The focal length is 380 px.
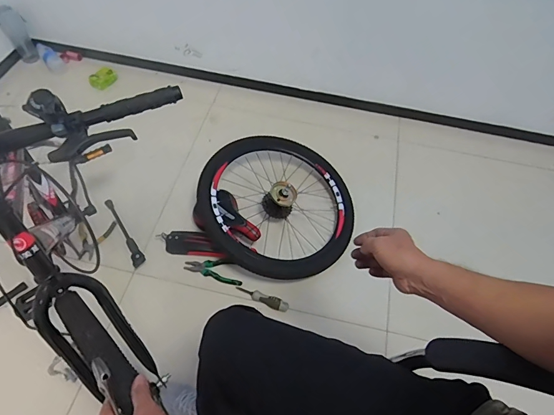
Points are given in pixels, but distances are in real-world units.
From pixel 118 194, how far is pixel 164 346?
22.41 inches

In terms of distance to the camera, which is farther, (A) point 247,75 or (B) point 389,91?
(B) point 389,91

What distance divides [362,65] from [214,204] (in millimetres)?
1353

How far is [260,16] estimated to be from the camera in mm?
1550

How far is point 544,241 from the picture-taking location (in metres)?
1.54

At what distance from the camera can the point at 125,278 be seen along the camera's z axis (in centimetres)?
117.0

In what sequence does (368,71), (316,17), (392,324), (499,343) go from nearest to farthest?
(499,343) < (392,324) < (316,17) < (368,71)

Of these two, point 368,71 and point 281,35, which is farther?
point 368,71

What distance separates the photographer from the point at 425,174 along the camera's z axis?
1657 mm

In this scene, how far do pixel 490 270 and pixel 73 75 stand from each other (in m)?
2.00

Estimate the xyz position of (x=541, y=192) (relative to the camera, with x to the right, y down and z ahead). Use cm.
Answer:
(103.0, -5.9, 147.6)

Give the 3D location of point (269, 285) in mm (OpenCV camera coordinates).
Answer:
(-24, 240, 1162)

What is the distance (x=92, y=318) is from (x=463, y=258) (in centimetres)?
156.9

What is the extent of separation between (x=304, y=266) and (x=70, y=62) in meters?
1.41

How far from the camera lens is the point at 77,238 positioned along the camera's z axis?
1.22 m

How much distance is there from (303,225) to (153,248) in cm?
49.8

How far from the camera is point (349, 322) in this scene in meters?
1.15

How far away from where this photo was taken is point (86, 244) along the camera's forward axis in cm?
123.3

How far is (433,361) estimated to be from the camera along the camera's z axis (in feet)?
1.65

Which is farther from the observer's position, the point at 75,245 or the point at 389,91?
the point at 389,91

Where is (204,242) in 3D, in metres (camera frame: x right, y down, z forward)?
(-0.235, 0.115, 1.237)

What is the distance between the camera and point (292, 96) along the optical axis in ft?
5.54

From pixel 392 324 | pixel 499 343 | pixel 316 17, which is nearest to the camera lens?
pixel 499 343
